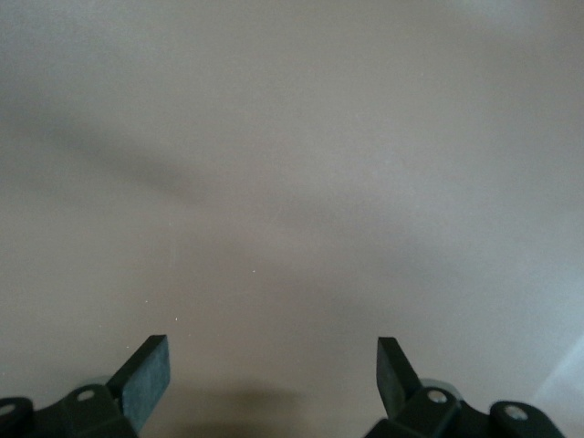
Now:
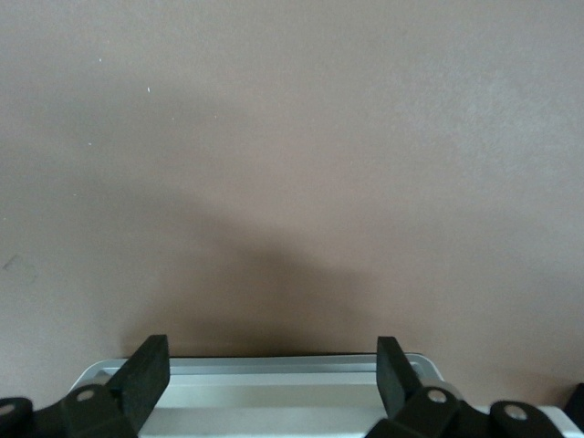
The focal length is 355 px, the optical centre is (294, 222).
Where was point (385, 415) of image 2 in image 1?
on the gripper
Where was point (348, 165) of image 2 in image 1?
[295, 361]
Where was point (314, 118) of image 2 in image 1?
[278, 337]
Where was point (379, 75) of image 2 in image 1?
[318, 317]
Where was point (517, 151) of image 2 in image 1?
hidden
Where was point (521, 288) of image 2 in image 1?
hidden
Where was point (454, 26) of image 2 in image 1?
[361, 297]
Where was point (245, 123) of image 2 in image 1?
[236, 339]
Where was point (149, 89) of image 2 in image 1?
[176, 319]
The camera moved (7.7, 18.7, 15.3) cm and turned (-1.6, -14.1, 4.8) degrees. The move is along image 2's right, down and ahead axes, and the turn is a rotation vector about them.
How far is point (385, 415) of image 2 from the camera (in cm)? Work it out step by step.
In image 1: it moves with the camera, so can't triangulate
Depth ≈ 28.7 cm
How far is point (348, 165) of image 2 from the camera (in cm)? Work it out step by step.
In image 1: (295, 361)
Lens distortion: small
Corrected for the turn = (295, 361) rotated by (1.6, 14.1, -4.8) degrees = (395, 350)
Parallax in y = 350 − 165 = 185 px
Pixels from centre = 350 − 222 = 128 px
Depth = (focal length × move down − pixels from centre × move ahead) / parallax = (355 × 18.7 − 128 × 15.3) / 185 = (6638.5 − 1958.4) / 185 = 4680.1 / 185 = 25.3 cm
